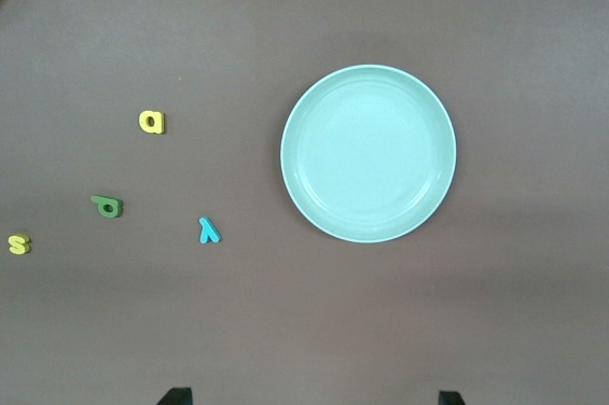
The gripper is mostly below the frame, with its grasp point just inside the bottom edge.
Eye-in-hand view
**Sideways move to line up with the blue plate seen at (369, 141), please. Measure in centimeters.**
right 4cm

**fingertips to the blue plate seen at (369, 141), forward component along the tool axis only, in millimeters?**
approximately 341mm

